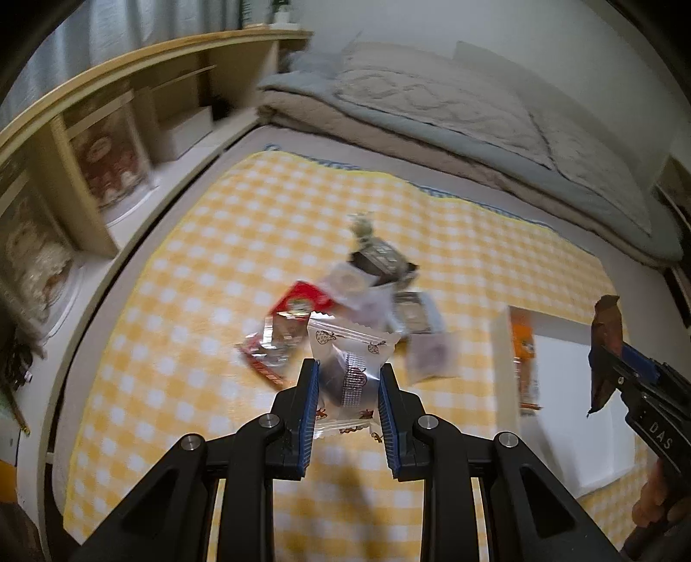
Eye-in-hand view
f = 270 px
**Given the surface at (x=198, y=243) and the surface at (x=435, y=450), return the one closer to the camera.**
the surface at (x=435, y=450)

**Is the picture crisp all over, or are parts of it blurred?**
parts are blurred

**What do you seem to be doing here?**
sorting small packets into a box

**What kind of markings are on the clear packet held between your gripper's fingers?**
small reddish-brown printed designs

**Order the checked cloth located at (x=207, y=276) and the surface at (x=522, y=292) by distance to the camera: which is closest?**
the checked cloth located at (x=207, y=276)

